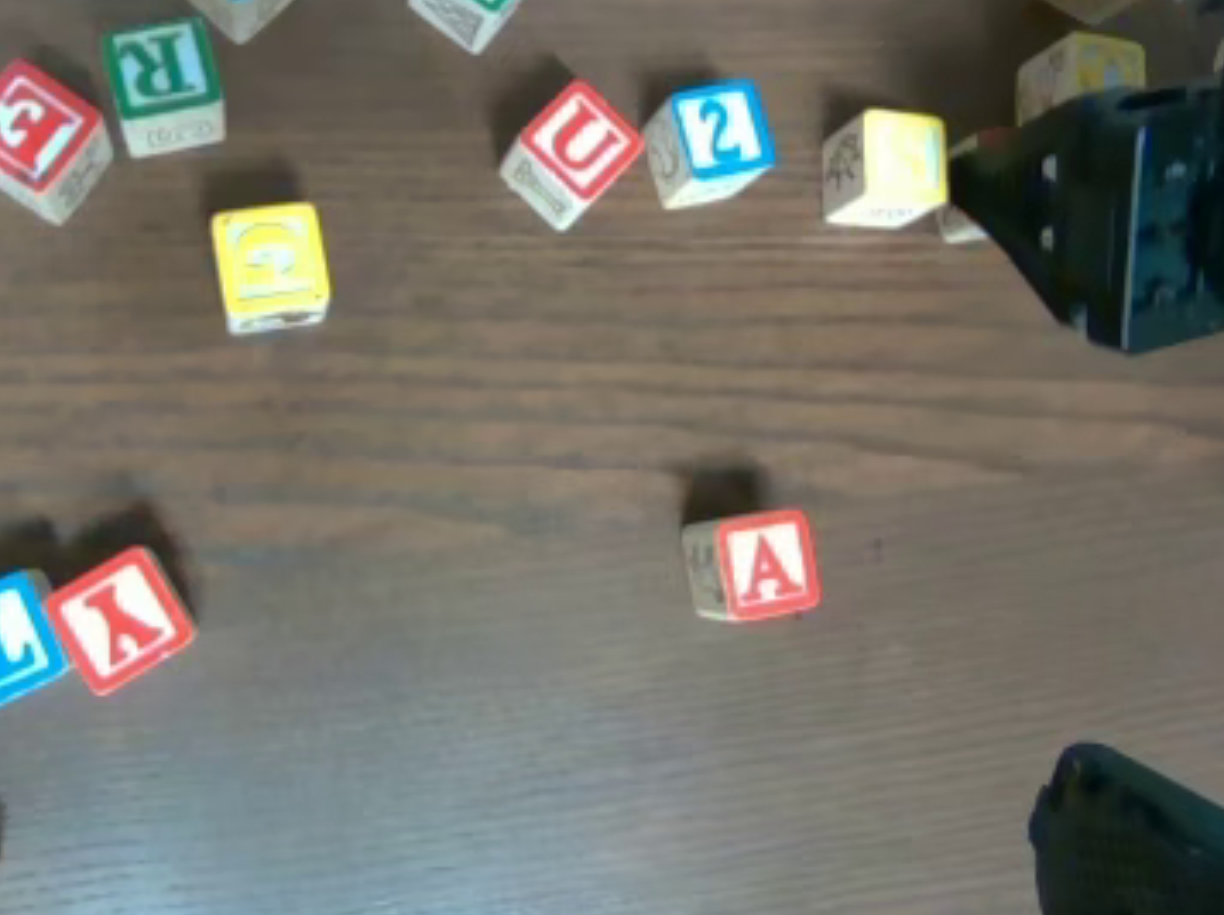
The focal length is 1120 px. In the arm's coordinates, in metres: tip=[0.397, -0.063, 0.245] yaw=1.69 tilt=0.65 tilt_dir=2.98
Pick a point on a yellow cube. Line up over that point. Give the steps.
Yellow cube: pixel (272, 258)
Spot straight below the gripper: (299, 657)
Gap right in the picture ~ -0.014 m
Gap up in the picture ~ 0.115 m
Picture right, in the arm's axes = (cos(yaw), sin(yaw)) = (cos(1.69), sin(1.69)) = (-0.119, 0.993)
Picture up, in the arm's axes = (-sin(yaw), cos(yaw)) = (-0.993, -0.119)
Move = gap right * picture right + gap up * picture up = -0.014 * (-0.119, 0.993) + 0.115 * (-0.993, -0.119) = (-0.113, -0.028) m
Goal = tip + move = (0.397, -0.063) + (-0.113, -0.028) = (0.284, -0.091) m
Length of the move = sqrt((-0.113)**2 + (-0.028)**2) = 0.116 m
Lined up already (within 0.02 m)? 0.116 >= 0.02, so no
